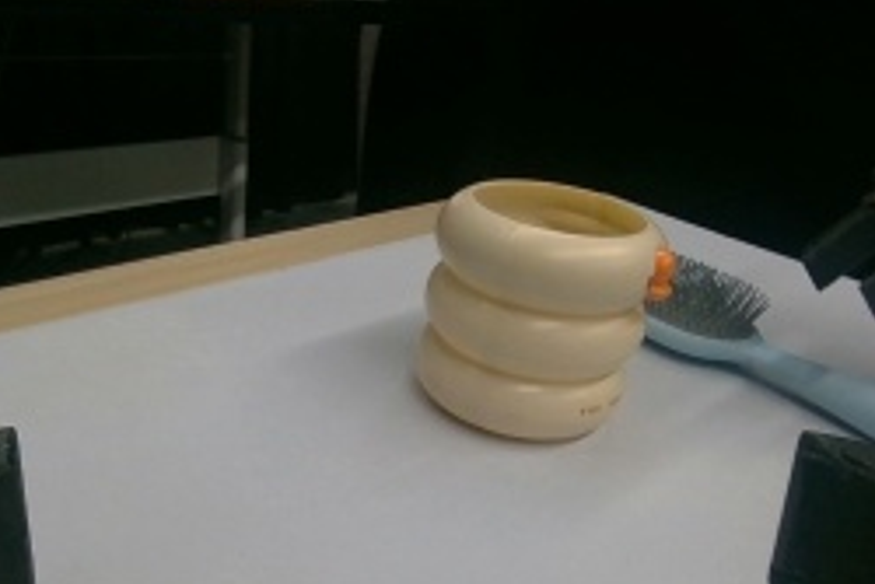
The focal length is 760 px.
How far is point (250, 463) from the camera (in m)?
0.322
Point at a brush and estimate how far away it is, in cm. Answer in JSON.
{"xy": [701, 319], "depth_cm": 44.8}
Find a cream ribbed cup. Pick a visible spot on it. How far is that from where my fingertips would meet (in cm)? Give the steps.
Where the fingertips would meet: pixel (397, 456), depth ≈ 11.4 cm
Cream ribbed cup: pixel (537, 288), depth ≈ 31.2 cm
Ahead = object depth - fingertip depth = 31.2 - 11.4 = 19.8 cm
Right of the fingertips ≈ 7.4 cm
Down from the fingertips ≈ -5.6 cm
Straight-line distance = √(ahead² + right² + down²) = √(19.8² + 7.4² + (-5.6)²) = 21.9 cm
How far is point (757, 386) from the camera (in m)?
0.433
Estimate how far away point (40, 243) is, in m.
2.056
